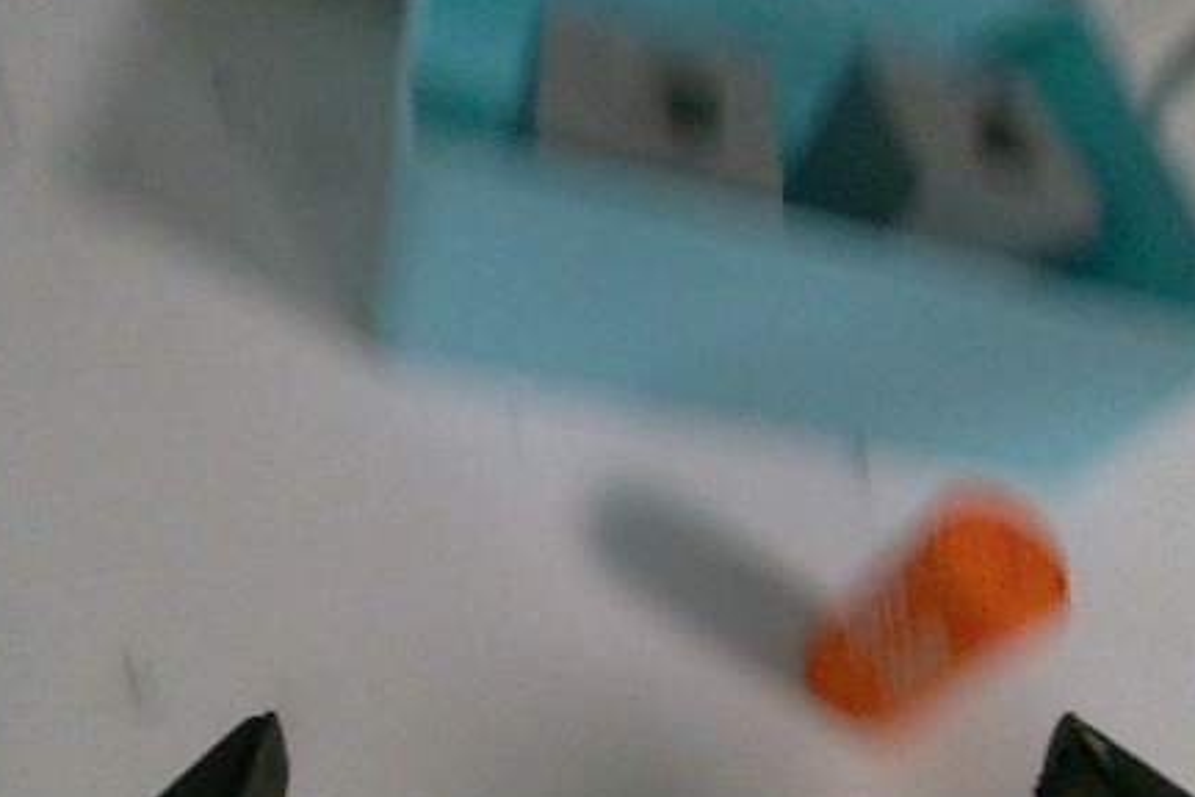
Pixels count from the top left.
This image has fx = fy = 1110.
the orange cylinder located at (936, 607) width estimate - 4 centimeters.
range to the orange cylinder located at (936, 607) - 32 centimeters.
